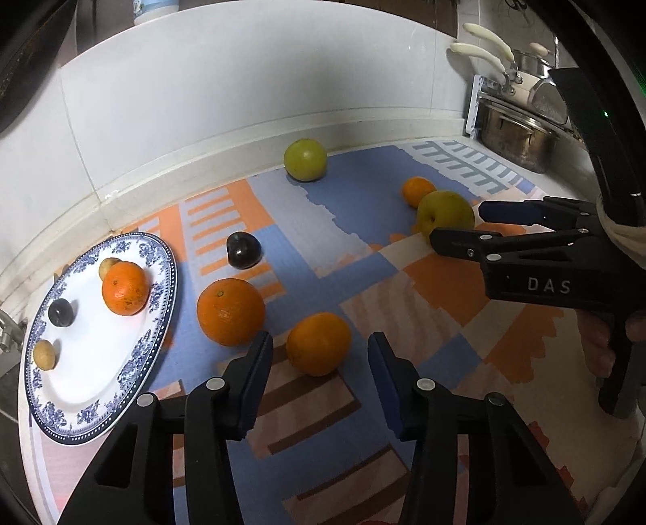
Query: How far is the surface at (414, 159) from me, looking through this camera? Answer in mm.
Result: Roughly 321 mm.
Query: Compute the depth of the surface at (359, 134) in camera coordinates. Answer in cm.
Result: About 34.4 cm.
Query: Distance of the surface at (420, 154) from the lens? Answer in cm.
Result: 33.7 cm, roughly.
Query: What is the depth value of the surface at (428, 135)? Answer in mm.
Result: It's about 412 mm away.
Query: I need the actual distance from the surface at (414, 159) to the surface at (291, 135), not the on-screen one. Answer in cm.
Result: Approximately 18.0 cm.
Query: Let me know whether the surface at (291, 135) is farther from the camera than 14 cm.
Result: Yep
